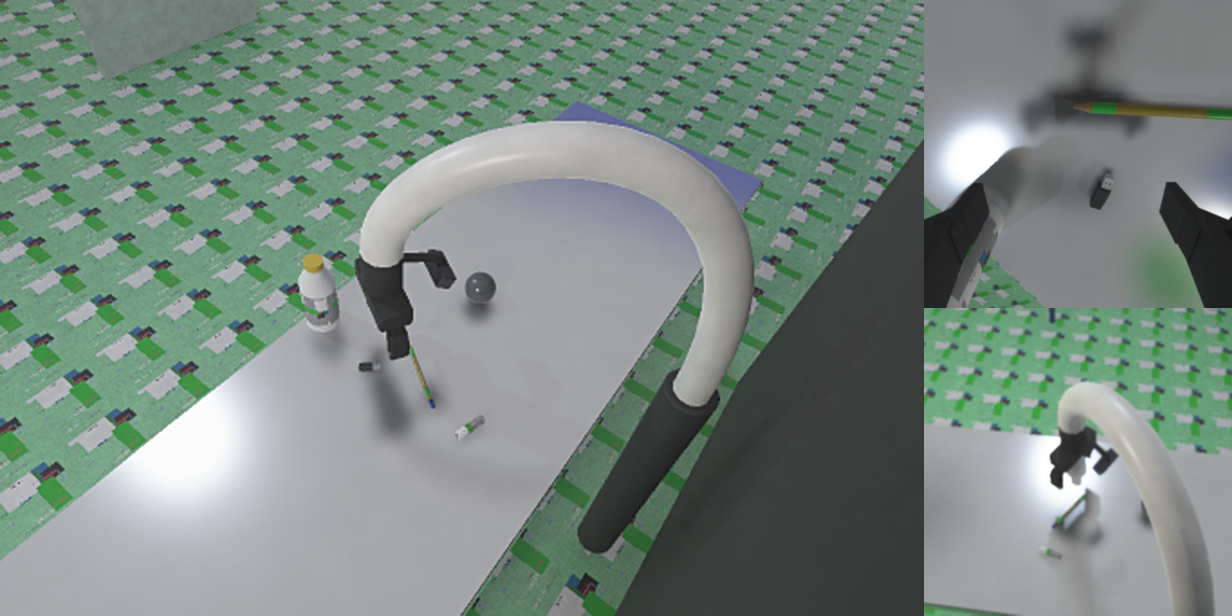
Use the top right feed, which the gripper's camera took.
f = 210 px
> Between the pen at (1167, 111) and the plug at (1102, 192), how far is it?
approx. 8.2cm
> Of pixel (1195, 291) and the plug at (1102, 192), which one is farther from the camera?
pixel (1195, 291)
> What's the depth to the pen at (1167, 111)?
approx. 15.6cm
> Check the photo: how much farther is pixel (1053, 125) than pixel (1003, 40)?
approx. 2.6cm
